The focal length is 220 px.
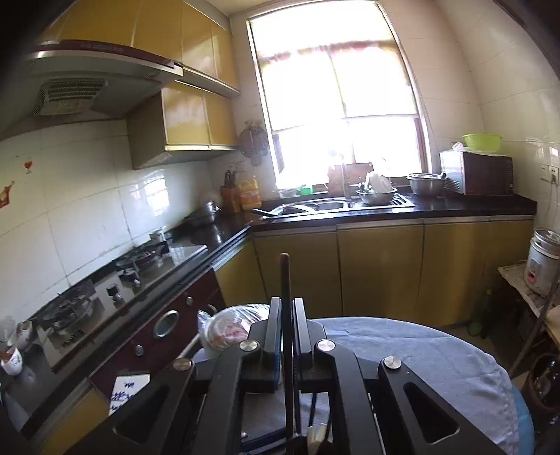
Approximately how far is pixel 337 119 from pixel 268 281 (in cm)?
120.0

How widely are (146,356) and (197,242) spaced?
635mm

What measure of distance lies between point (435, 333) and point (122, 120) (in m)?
1.660

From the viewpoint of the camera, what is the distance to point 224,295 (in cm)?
83.5

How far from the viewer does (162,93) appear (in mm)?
742

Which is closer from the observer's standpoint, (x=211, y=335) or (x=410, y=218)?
(x=211, y=335)

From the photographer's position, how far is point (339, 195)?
1391 mm

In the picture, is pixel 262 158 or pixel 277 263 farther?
pixel 262 158

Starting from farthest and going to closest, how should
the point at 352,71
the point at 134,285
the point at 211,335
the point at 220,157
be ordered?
the point at 220,157, the point at 352,71, the point at 134,285, the point at 211,335

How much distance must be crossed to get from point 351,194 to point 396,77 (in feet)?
3.324

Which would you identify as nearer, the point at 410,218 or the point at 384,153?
the point at 410,218

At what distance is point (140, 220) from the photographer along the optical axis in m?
1.019

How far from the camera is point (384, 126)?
1249 millimetres

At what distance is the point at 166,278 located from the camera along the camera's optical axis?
0.620 metres

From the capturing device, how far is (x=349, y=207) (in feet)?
3.605

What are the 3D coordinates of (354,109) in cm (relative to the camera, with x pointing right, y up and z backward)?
(50.1, 97.4, -124.6)

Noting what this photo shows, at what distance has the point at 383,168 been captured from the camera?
1.373 m

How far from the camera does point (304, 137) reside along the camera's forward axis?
4.707 ft

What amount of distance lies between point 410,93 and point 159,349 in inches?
77.90

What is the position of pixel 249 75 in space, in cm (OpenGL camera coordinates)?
(-26.6, 132.6, -126.4)

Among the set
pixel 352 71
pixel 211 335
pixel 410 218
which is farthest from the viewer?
pixel 352 71

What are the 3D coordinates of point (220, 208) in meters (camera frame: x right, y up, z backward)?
(-0.456, 0.275, -1.486)

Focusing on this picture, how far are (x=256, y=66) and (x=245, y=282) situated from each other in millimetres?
1594
